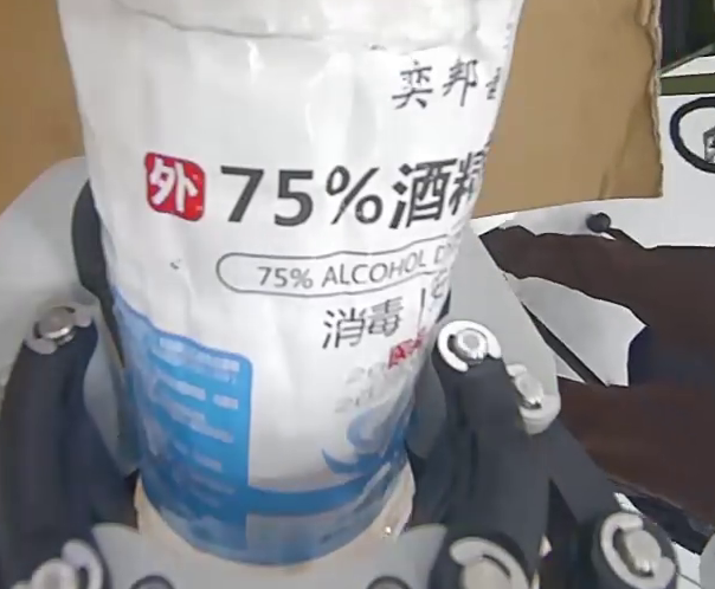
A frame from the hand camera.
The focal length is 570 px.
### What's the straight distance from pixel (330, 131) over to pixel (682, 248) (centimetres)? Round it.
118

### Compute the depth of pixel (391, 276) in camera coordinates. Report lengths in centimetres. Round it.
8

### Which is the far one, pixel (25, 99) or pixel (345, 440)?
pixel (25, 99)

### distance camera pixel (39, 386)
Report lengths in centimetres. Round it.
8

